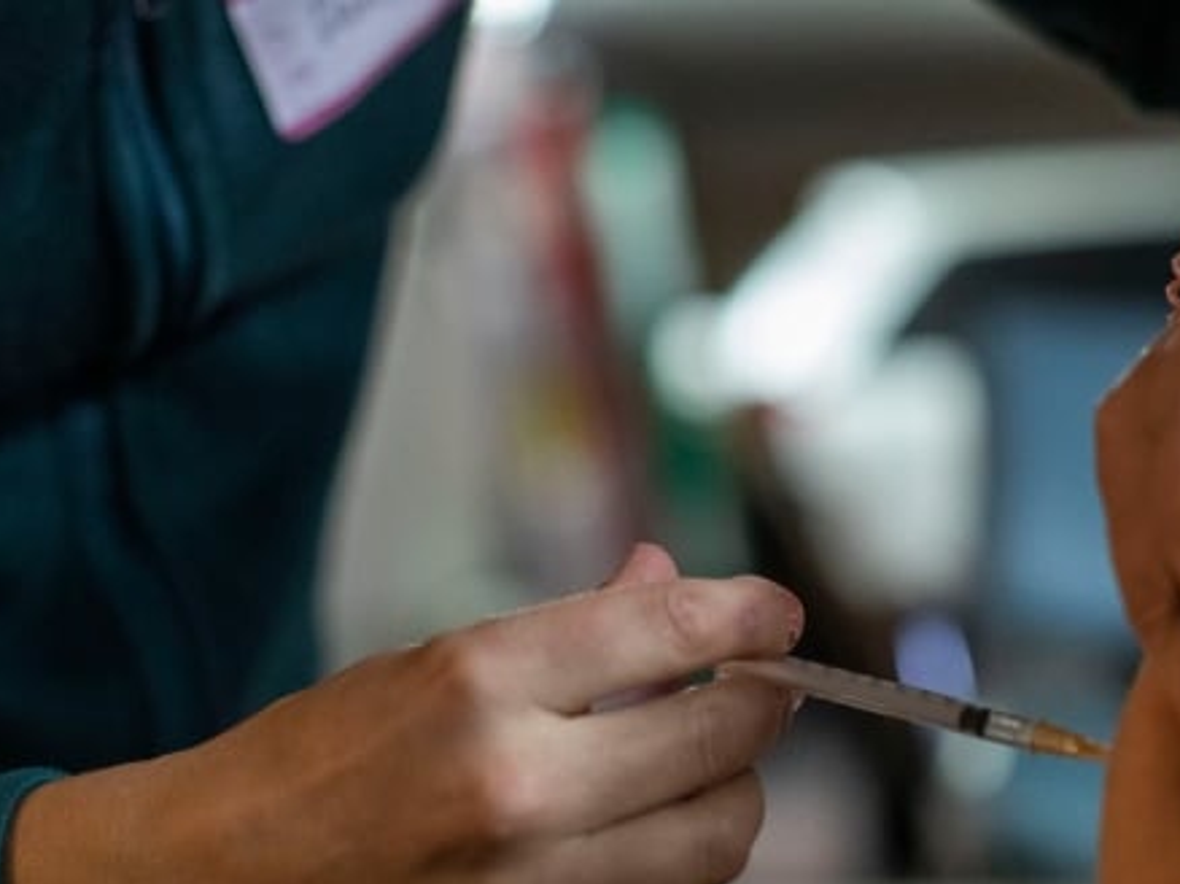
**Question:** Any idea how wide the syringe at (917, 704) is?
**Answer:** 0.7 centimeters

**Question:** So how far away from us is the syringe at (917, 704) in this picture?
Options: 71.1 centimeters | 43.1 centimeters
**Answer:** 71.1 centimeters

